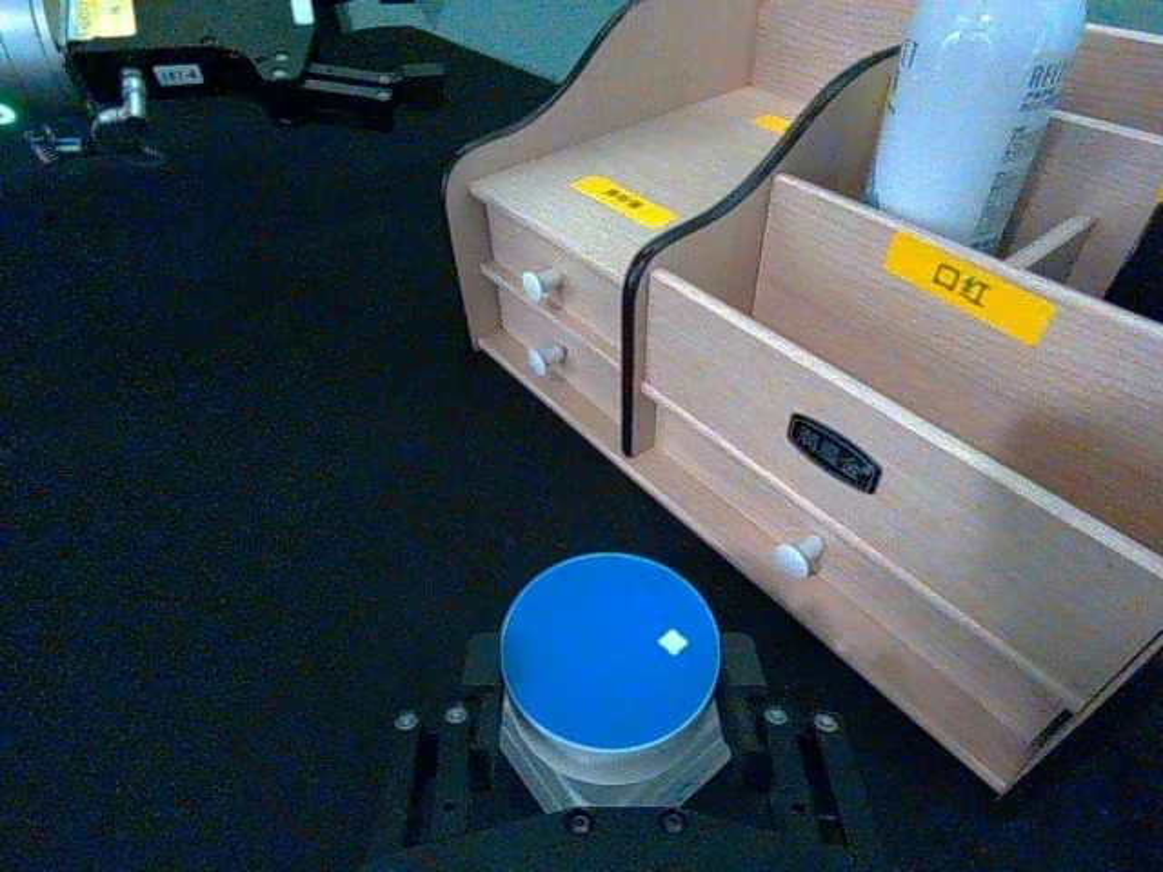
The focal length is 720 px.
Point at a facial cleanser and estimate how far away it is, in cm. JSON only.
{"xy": [964, 109], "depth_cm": 19.6}
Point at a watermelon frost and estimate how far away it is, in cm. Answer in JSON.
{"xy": [611, 654], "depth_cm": 15.3}
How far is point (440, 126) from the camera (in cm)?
55.9
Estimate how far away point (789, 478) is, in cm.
22.0
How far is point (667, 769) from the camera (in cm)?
15.0
